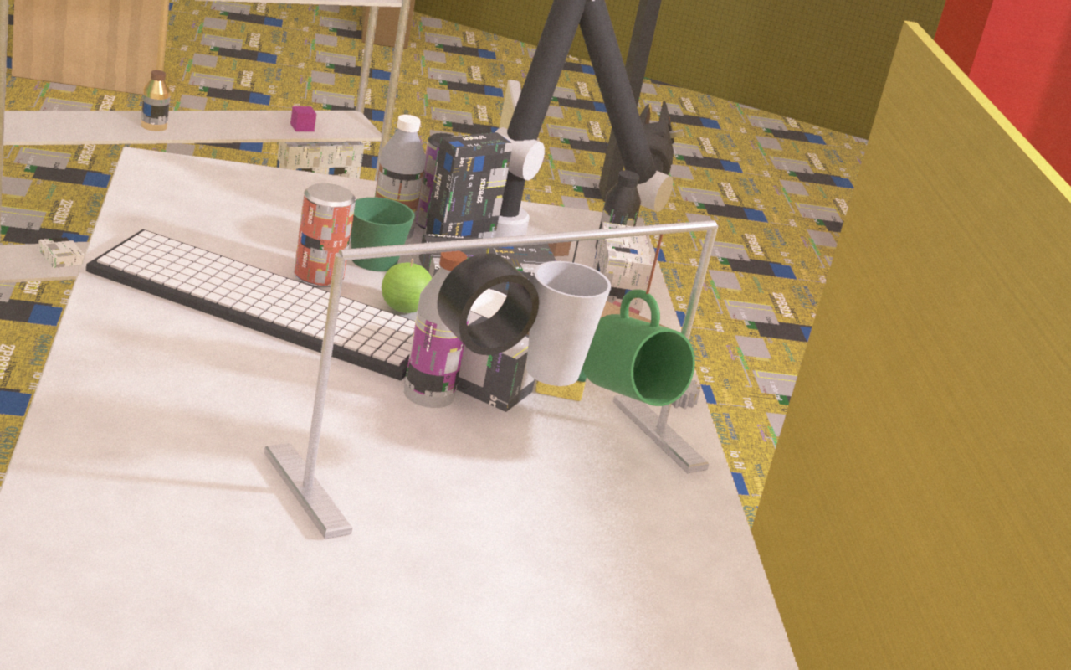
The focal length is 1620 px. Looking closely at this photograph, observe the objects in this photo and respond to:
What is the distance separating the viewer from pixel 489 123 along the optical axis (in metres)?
4.744

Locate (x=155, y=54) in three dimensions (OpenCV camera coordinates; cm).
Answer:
(-103.2, -75.9, 438.4)

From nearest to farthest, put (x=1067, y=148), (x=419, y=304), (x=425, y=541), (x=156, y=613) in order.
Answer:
(x=156, y=613) → (x=425, y=541) → (x=419, y=304) → (x=1067, y=148)

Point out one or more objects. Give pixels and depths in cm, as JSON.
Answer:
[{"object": "bottle", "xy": [402, 167], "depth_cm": 221.5}, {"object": "cup", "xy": [379, 229], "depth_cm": 212.9}]

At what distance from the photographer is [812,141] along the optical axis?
5134 millimetres

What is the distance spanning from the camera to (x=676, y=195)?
4.520 metres

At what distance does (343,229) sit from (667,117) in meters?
0.732

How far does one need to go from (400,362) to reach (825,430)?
0.856m

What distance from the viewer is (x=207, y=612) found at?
1492mm

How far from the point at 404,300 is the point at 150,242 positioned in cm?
34.2

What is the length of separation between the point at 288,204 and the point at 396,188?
178mm

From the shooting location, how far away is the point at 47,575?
1.496 m

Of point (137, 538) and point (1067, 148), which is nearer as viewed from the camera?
point (137, 538)

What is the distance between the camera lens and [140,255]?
6.722 ft

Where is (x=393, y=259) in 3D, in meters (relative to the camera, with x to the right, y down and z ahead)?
(-0.191, -0.102, 2.171)

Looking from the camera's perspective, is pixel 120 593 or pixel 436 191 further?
pixel 436 191

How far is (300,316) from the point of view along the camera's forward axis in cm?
198.8

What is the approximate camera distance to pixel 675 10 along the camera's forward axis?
17.308 ft
